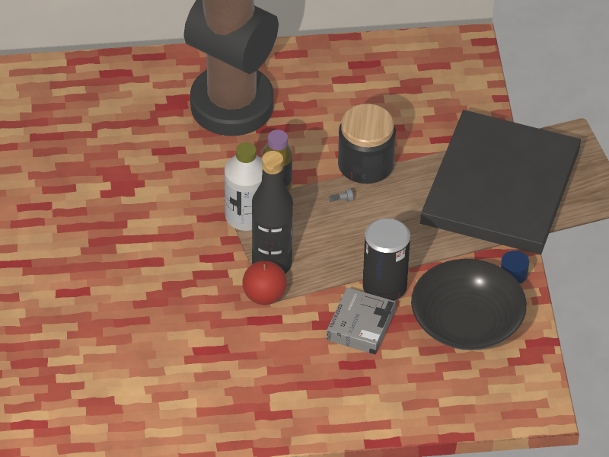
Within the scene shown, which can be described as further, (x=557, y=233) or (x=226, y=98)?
(x=557, y=233)

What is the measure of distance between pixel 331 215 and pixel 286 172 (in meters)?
0.094

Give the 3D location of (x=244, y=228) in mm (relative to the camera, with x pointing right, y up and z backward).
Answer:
(-90, -1, -4240)

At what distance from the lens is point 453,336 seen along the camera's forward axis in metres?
4.113

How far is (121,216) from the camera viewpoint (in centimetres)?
426.2

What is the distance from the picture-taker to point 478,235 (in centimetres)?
423.2

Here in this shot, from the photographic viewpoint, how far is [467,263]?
163.83 inches

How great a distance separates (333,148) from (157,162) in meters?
0.274

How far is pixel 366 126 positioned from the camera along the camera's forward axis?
4252 millimetres

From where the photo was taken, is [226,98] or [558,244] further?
[558,244]

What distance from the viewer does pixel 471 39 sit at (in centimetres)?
451.8

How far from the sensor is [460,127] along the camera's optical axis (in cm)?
435.1

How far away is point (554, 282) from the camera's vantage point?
16.568 feet

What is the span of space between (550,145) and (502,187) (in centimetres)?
11.8

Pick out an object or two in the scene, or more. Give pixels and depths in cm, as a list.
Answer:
- box (361, 321): 410.2 cm

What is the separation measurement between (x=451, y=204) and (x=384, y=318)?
244 millimetres

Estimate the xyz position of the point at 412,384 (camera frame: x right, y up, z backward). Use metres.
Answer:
(0.157, -0.225, -4.059)

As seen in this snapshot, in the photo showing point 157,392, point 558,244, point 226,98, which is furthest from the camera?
point 558,244
